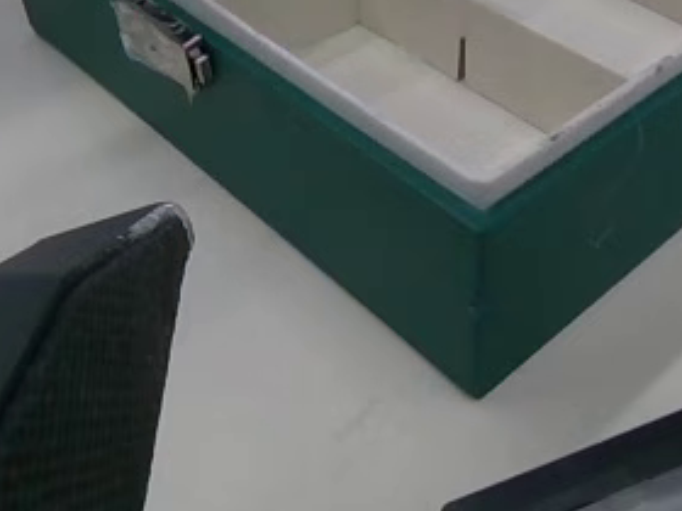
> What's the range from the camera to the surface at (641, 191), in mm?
around 224mm
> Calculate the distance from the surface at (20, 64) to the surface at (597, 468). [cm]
around 24.2cm
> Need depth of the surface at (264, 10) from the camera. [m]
around 0.301m
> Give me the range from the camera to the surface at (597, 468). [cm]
around 19.1cm
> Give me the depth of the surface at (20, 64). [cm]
around 33.5cm
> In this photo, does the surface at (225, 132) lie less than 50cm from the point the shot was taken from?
yes
